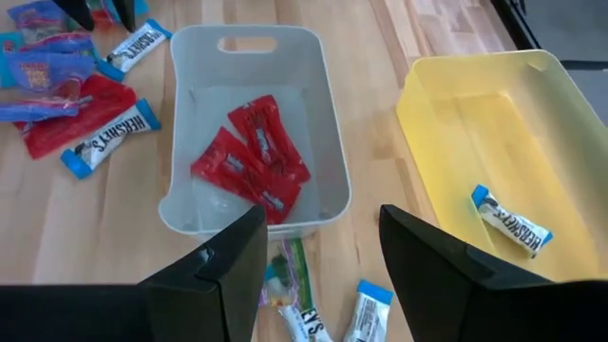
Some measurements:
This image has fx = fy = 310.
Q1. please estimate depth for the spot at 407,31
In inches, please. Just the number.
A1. 17.1

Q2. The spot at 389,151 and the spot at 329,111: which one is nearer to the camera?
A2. spot at 329,111

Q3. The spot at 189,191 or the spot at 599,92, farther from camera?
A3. spot at 599,92

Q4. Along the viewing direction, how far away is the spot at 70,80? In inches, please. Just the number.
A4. 12.6

